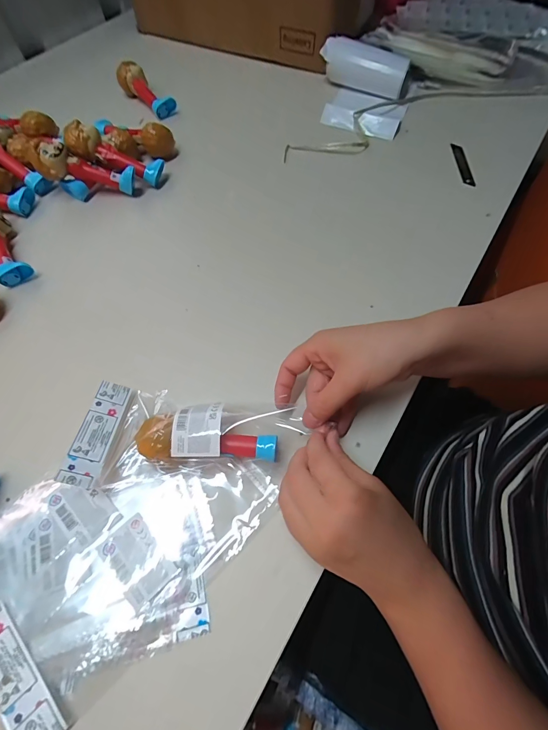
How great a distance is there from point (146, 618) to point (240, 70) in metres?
0.941

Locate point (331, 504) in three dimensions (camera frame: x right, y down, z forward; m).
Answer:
(0.038, 0.094, 0.225)

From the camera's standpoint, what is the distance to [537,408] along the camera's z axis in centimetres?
35.1

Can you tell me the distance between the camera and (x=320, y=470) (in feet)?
0.802

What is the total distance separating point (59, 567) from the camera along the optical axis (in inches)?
10.61

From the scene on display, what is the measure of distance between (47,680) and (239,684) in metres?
0.137

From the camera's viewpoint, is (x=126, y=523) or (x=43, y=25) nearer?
(x=126, y=523)

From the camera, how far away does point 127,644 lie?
252 mm

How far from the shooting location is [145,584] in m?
0.265

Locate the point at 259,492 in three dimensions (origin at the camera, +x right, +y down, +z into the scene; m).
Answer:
(-0.013, 0.116, 0.304)

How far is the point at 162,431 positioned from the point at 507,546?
0.308 metres

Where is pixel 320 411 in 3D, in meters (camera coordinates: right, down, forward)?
(0.040, 0.039, 0.284)

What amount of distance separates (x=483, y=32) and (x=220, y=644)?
3.558 feet

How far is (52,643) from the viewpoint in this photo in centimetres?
24.8

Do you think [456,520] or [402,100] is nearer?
[456,520]

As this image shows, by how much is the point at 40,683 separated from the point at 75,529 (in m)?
0.098

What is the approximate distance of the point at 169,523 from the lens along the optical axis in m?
0.291

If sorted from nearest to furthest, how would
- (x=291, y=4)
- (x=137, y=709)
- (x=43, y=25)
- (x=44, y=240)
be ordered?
1. (x=137, y=709)
2. (x=44, y=240)
3. (x=291, y=4)
4. (x=43, y=25)

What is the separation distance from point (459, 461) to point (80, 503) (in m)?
0.370

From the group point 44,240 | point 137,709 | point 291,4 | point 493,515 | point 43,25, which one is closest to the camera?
point 137,709

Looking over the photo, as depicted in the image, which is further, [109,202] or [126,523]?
[109,202]

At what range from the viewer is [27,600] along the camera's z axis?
0.850 feet

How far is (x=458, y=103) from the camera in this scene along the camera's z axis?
0.614m
